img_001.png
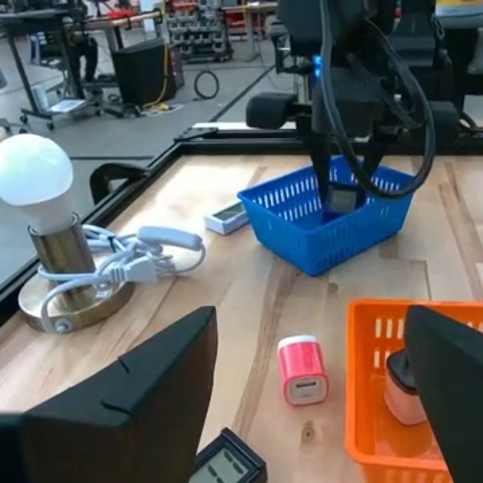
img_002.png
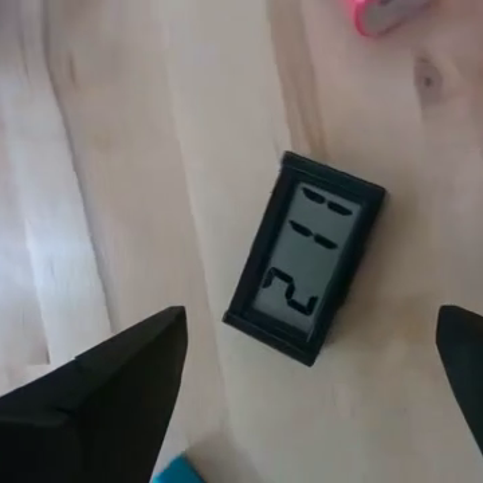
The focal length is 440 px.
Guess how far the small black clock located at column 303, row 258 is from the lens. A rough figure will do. 141 mm
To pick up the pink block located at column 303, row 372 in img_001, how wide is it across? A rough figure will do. 27 mm
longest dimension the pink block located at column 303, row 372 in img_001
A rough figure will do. 44 mm
